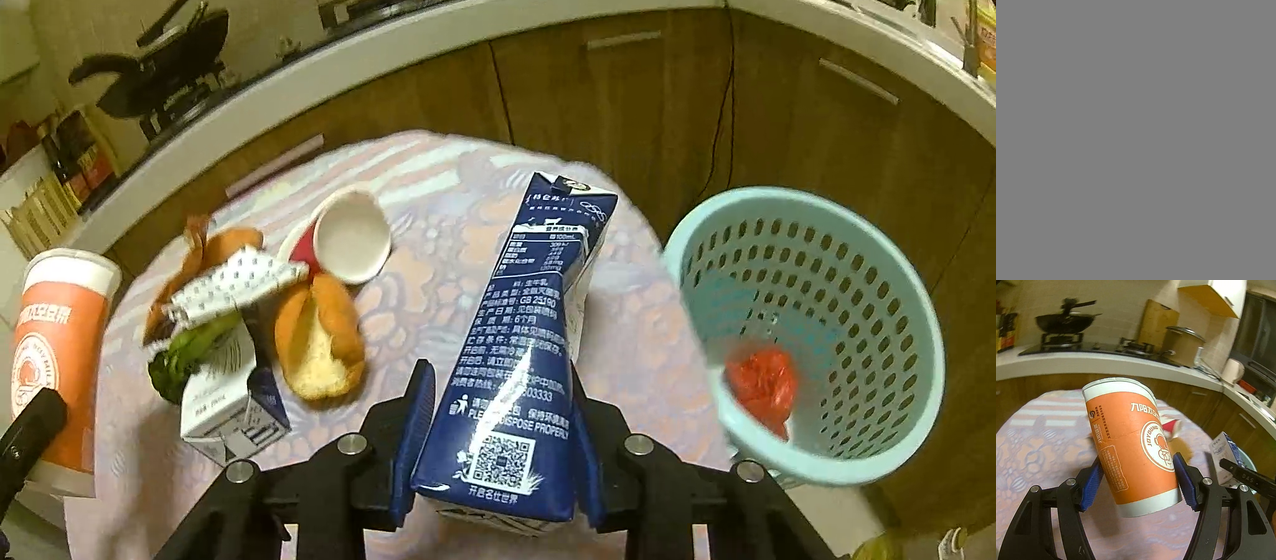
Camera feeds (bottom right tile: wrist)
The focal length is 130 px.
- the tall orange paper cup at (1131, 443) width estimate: 5.5 cm
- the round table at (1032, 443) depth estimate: 18.7 cm
